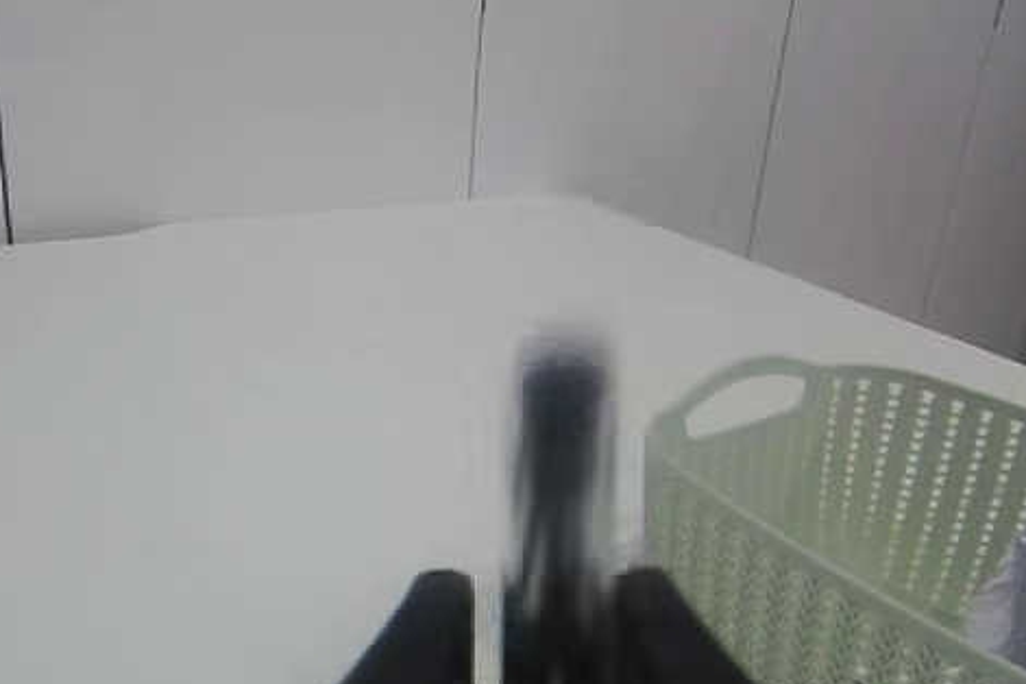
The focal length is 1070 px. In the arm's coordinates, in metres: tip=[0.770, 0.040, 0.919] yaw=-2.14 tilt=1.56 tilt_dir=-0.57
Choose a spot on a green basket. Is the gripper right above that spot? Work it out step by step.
Green basket: at (872, 600)
Going straight down, the gripper lands: below the image
Offset right in the image ≈ 0.095 m
Offset up in the image ≈ 0.132 m
Image right, in the arm's axes = (cos(yaw), sin(yaw)) = (cos(-2.14), sin(-2.14)) = (-0.539, -0.842)
Image up, in the arm's axes = (-sin(yaw), cos(yaw)) = (0.842, -0.539)
Move = offset right · image right + offset up · image up = 0.095 · (-0.539, -0.842) + 0.132 · (0.842, -0.539) = (0.060, -0.151) m
Target = tip + move = (0.770, 0.040) + (0.060, -0.151) = (0.830, -0.111) m
Length of the move = √(0.060² + (-0.151)²) = 0.162 m
Lined up (within 0.02 m)? 0.162 ≥ 0.02, so no
